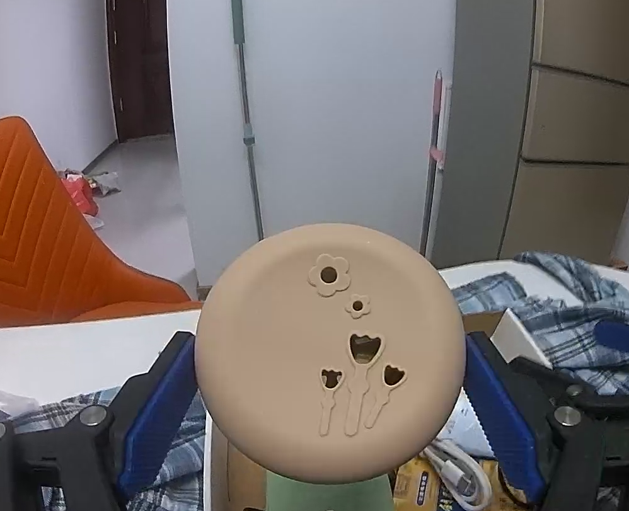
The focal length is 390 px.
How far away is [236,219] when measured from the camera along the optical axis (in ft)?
4.552

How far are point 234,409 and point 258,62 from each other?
120.9 centimetres

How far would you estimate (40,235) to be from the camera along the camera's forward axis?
0.657 metres

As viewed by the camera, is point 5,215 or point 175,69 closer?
point 5,215

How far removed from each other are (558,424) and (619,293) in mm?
407

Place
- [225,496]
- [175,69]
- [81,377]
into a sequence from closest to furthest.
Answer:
[225,496]
[81,377]
[175,69]

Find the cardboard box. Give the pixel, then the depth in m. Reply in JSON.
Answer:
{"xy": [216, 506], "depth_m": 0.178}

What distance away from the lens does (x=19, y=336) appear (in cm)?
32.4

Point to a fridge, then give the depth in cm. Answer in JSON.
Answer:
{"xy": [572, 59], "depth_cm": 71.6}

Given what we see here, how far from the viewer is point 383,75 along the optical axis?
46.36 inches

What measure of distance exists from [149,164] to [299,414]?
3.344 m

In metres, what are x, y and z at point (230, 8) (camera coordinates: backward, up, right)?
(-0.997, 0.754, -0.267)

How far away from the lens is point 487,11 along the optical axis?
34.53 inches

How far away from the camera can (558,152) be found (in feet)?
2.814

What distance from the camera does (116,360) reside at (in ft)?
1.025

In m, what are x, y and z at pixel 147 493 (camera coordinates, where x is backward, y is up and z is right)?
(-0.192, -0.150, -0.105)

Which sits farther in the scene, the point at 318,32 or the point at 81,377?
the point at 318,32

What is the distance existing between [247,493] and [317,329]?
0.176 m

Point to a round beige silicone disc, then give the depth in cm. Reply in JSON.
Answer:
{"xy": [329, 361], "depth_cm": 10.3}

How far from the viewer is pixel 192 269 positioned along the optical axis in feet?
5.837
